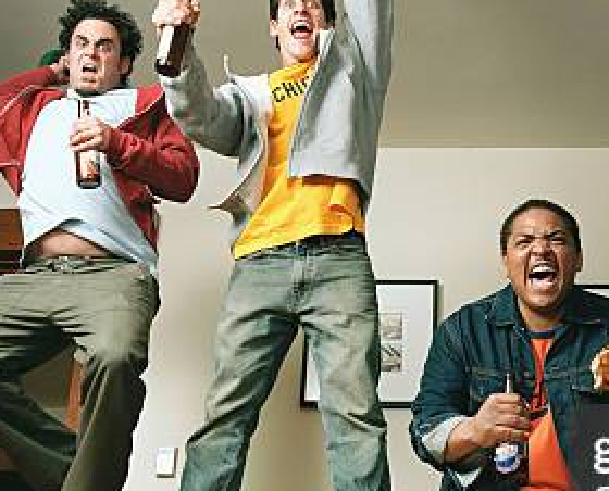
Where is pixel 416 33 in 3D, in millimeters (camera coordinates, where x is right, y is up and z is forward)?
(407, 766, 3780)

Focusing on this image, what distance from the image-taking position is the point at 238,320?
2496 mm

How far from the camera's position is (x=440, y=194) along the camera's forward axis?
14.2 ft

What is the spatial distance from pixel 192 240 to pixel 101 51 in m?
1.57

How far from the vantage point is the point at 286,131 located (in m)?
2.70

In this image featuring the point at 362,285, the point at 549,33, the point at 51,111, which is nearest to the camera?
the point at 362,285

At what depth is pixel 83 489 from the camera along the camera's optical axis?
2483 mm

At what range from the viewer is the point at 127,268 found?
2.71 metres

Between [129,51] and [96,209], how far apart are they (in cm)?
50

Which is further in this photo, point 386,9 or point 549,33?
point 549,33

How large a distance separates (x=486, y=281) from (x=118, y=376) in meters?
2.00

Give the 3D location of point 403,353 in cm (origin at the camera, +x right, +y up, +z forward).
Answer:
(39, -42, 404)

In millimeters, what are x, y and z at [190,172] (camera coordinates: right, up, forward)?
(-292, 188, 2790)

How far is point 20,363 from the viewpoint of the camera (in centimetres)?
269

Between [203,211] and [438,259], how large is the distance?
1.00 m

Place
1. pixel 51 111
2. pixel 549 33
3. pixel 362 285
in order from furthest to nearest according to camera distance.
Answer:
pixel 549 33, pixel 51 111, pixel 362 285

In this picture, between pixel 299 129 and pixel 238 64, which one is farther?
pixel 238 64

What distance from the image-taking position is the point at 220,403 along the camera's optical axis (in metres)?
2.46

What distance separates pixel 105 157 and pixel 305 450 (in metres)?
1.71

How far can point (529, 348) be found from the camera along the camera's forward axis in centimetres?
223

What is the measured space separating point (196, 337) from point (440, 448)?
2256 mm

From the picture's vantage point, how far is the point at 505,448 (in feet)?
6.59
